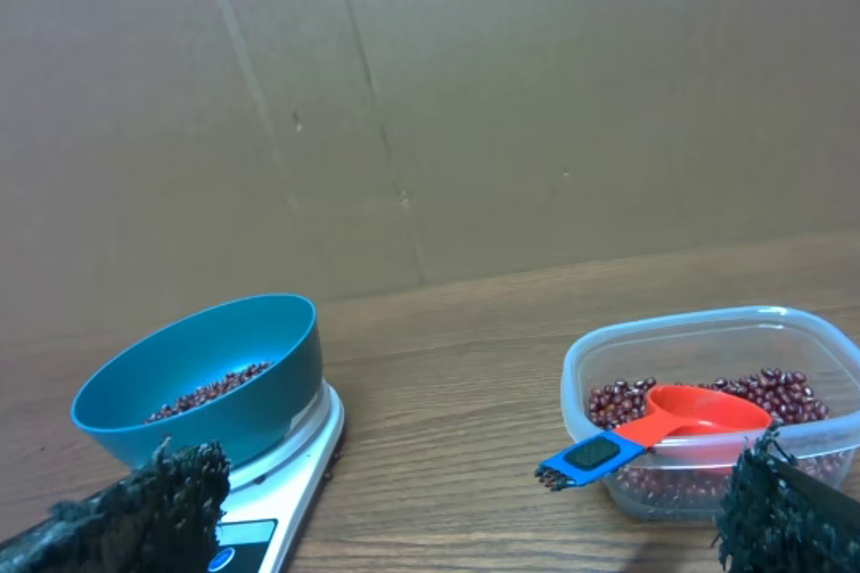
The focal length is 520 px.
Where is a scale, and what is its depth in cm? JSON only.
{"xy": [279, 483], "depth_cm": 34.8}
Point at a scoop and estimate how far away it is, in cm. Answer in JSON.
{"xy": [693, 411], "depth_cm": 28.2}
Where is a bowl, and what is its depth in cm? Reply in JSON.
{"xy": [257, 328], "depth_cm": 44.5}
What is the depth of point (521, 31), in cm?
52.4
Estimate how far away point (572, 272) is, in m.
0.607
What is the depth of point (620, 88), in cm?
53.6
